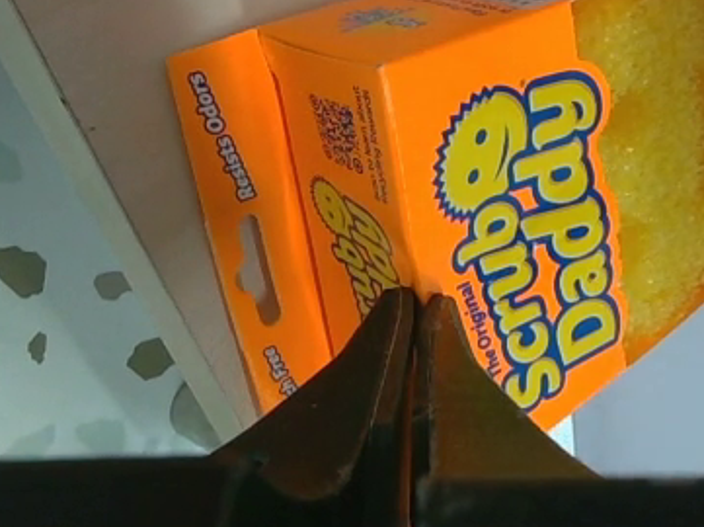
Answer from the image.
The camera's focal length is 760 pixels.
Does the orange smiley-sponge pack at (527,133) have to be pushed rightward to align with the gripper, assuming the gripper remains in place?
Answer:
nope
If the orange smiley-sponge pack at (527,133) stays put, which way does the thick sponge pack at (652,30) go to reach it, right or left?
Answer:
left
Would the fingertips overshoot the level of the thick sponge pack at (652,30) were the gripper moved 0.03 metres forward along its axis?
Answer:
nope
Picture-wise, does getting the thick sponge pack at (652,30) to the orange smiley-sponge pack at (527,133) require moving it down or up?
Answer:
down
If the gripper travels 0.06 metres the way it's pointing, do its fingertips pass the point level with the orange smiley-sponge pack at (527,133)?
Answer:
yep
